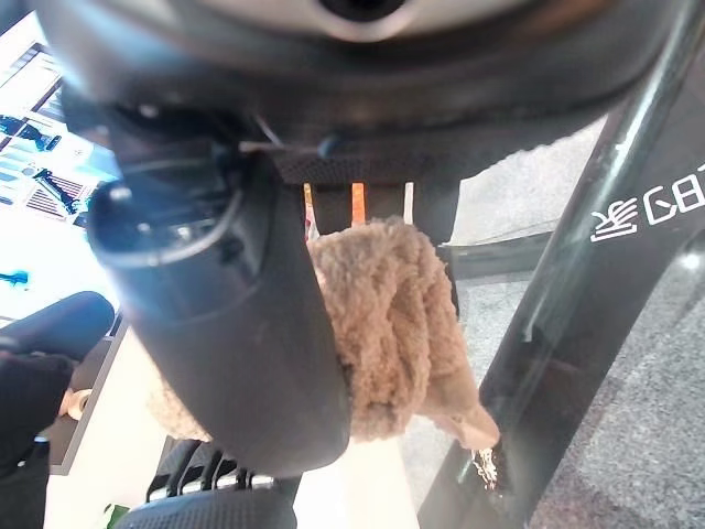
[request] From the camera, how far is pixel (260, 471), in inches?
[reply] 3.2
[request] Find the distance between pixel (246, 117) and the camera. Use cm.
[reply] 4.6
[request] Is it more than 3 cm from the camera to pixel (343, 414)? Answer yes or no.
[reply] yes
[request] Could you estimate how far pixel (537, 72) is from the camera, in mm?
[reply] 45
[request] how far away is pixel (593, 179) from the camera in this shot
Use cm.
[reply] 21.1
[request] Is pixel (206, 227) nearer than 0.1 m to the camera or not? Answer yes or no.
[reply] yes
